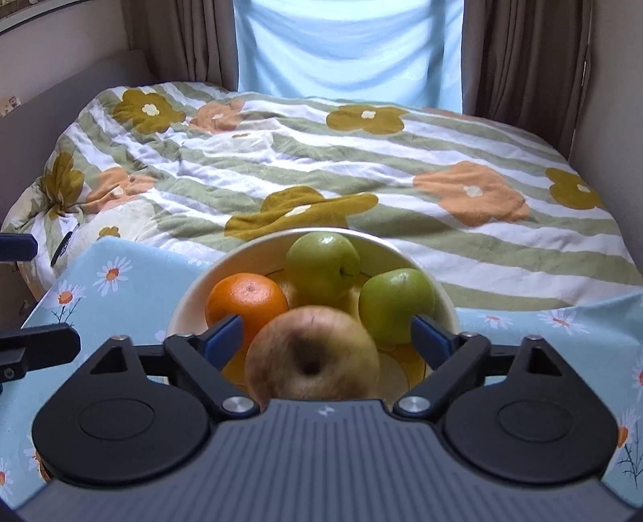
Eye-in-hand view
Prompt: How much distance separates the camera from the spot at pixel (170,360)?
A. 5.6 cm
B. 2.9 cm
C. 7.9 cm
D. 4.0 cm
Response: C. 7.9 cm

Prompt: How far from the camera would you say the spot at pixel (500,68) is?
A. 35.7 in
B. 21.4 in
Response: A. 35.7 in

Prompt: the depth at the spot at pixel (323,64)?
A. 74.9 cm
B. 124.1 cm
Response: B. 124.1 cm

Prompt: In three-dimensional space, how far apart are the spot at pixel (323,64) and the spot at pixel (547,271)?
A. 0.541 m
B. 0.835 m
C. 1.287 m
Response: C. 1.287 m

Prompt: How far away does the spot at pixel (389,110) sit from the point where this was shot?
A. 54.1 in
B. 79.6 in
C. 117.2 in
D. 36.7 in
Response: D. 36.7 in

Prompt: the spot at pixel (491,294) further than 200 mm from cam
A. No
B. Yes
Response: B. Yes

